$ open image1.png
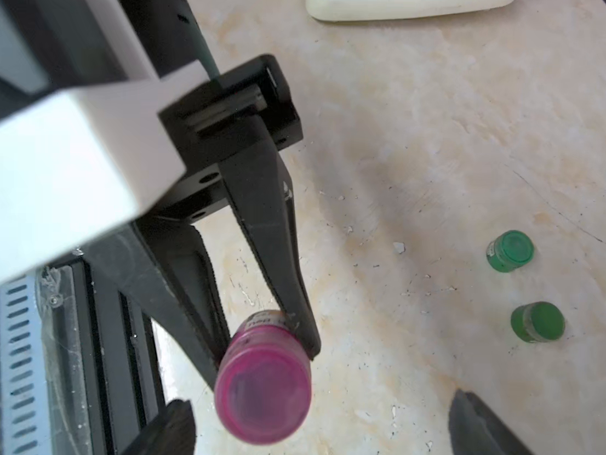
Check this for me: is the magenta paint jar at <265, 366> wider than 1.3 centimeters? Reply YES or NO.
YES
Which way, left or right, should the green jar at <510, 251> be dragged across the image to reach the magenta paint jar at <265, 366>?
left
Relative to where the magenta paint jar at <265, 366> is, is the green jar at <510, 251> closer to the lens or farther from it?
farther
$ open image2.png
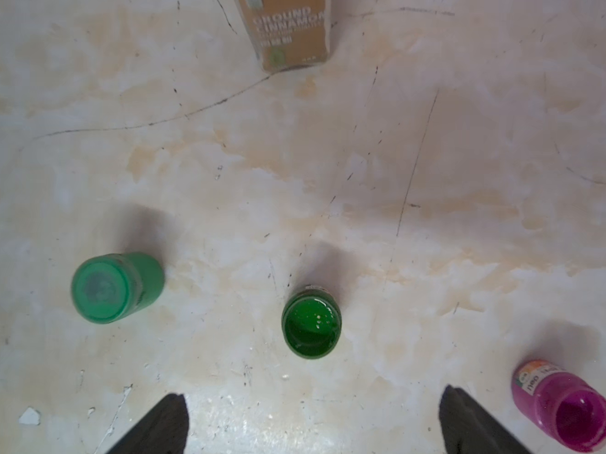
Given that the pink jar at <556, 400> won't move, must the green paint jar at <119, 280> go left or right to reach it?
right
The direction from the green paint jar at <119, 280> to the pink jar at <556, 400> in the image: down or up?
down
